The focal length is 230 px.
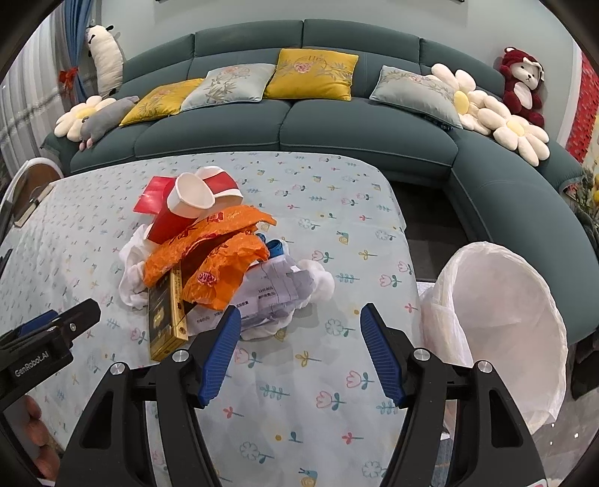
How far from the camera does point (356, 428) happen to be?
141 mm

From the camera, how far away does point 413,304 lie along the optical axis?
0.698 feet

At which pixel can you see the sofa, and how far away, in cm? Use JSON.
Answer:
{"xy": [300, 124], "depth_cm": 75.0}

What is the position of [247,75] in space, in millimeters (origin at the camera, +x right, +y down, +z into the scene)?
(-257, -849, 856)

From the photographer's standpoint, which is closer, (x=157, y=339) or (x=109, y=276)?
(x=157, y=339)

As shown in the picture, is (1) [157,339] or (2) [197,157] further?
(2) [197,157]

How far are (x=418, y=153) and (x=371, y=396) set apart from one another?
842 mm

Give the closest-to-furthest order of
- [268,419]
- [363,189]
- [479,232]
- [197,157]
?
1. [268,419]
2. [363,189]
3. [197,157]
4. [479,232]

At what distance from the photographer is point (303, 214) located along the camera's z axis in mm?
302

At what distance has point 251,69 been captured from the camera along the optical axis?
881mm

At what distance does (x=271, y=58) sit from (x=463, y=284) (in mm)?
1379

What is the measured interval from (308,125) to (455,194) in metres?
0.606

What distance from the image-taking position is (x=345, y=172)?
0.381 metres

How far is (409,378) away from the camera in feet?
0.216

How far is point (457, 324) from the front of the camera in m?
0.162

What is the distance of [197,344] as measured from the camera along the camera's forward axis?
8.1 centimetres

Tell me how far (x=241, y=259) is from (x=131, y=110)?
4.523 feet

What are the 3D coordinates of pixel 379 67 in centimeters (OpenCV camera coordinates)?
(43.2, -102.3, 93.0)
